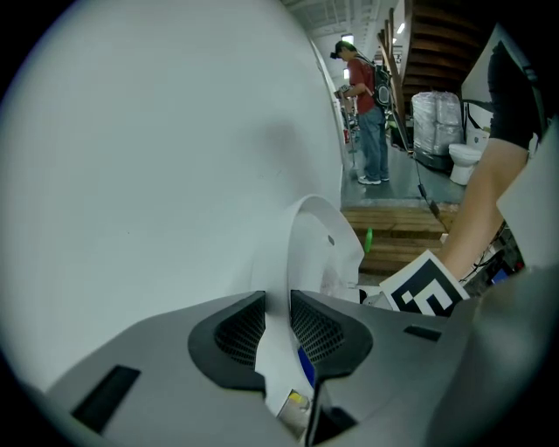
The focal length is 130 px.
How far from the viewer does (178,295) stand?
116mm

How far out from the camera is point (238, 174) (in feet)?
0.62

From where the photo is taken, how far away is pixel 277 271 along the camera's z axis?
0.12 meters

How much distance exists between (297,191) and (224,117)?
0.26 metres

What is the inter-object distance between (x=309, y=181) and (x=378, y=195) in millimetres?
1244

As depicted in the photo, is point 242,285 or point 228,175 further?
point 242,285

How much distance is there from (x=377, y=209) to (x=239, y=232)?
1.47 meters

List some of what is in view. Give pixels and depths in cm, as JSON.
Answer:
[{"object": "person", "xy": [368, 114], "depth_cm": 95.2}]

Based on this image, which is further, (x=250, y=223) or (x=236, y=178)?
(x=250, y=223)

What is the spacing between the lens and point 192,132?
12.2 centimetres

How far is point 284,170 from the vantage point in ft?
1.01

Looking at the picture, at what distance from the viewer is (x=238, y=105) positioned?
0.572 ft

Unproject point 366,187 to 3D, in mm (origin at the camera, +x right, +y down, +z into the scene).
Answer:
(1045, -444, 1399)

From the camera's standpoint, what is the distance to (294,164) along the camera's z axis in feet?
1.18

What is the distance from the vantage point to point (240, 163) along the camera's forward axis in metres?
0.19

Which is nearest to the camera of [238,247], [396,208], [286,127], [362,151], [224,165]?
[224,165]

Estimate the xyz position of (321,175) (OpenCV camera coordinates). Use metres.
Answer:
(0.214, -0.245, 0.633)

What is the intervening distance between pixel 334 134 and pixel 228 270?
180.7 centimetres
